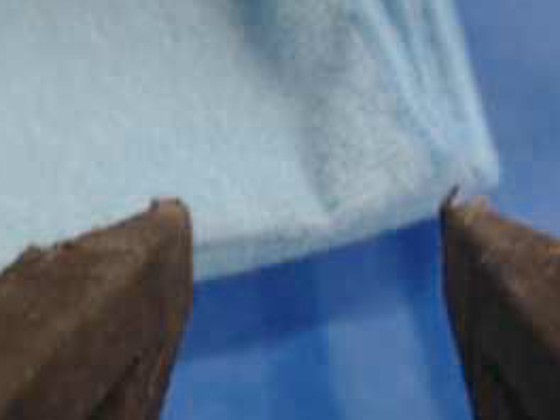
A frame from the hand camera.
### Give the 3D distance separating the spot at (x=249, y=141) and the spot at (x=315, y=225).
I'd say 0.02 m.

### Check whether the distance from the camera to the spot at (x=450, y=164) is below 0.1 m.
Nope

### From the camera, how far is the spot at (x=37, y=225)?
Depth: 0.27 m.

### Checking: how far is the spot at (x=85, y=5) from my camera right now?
0.28 m from the camera.

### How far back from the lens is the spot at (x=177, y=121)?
0.27 m or so.

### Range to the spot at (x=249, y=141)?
It's about 0.27 m away.

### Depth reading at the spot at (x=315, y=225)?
Estimated at 0.27 m.

